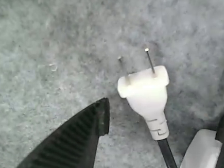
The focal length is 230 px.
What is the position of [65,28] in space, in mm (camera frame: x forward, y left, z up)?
(107, 21, 26)

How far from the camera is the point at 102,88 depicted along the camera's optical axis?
0.393 feet

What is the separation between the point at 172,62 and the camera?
0.11 metres

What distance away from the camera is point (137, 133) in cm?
13.1

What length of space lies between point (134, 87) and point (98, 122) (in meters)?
0.02

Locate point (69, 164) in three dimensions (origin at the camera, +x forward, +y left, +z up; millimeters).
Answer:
(87, 15, -29)

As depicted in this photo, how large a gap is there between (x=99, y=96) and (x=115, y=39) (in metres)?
0.03

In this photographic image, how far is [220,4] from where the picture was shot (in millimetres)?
97

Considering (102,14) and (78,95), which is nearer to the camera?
(102,14)

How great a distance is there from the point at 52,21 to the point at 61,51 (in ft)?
0.05

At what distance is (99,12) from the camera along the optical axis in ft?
0.34

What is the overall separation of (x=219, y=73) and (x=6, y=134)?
120mm

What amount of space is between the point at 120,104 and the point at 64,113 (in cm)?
3.0

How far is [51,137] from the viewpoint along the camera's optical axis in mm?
96

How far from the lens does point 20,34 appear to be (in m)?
0.11

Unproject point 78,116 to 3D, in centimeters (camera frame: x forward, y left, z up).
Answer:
(10.8, 1.5, -1.5)

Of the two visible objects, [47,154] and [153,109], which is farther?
[153,109]

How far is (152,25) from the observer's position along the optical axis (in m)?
0.10

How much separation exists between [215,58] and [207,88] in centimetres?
1.6

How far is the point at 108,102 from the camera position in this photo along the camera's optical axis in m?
0.12
